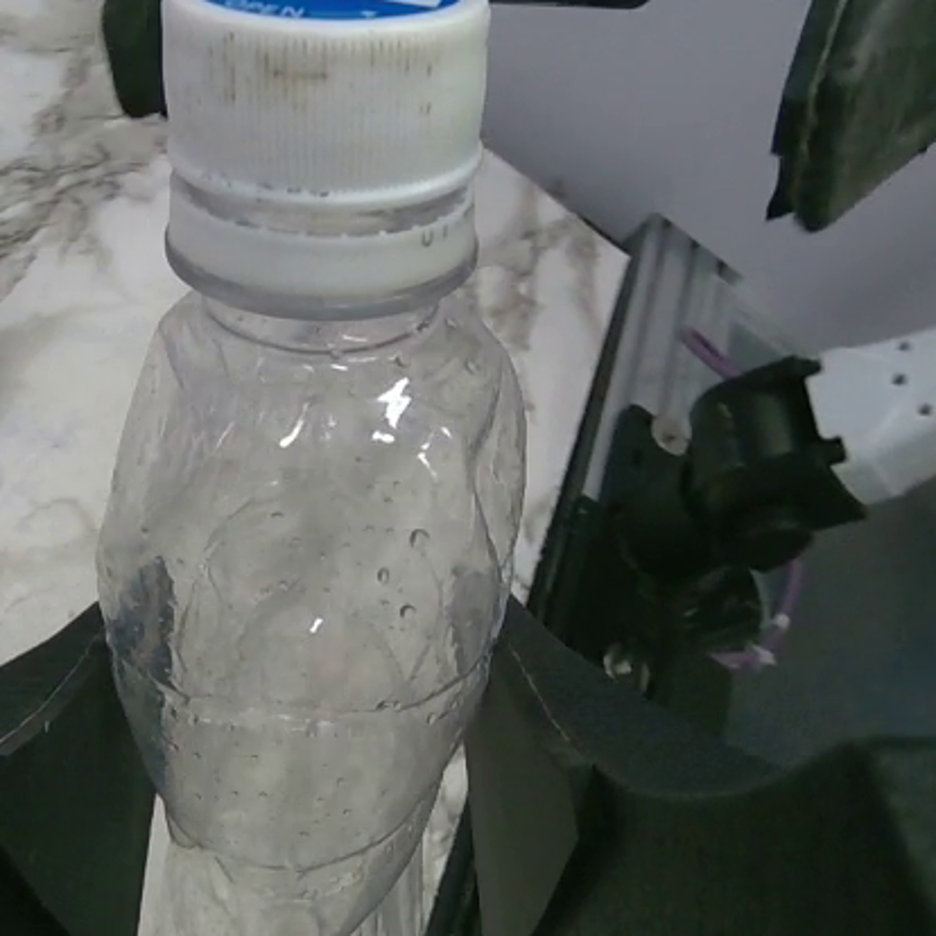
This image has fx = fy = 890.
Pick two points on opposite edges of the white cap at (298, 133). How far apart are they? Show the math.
True size ≈ 2.7 cm
Edge pixels: (170, 133), (478, 133)
Size in pixels = 478 − 170 = 308 px
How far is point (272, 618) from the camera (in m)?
0.091
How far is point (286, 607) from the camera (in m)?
0.091
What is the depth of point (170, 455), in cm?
9.1
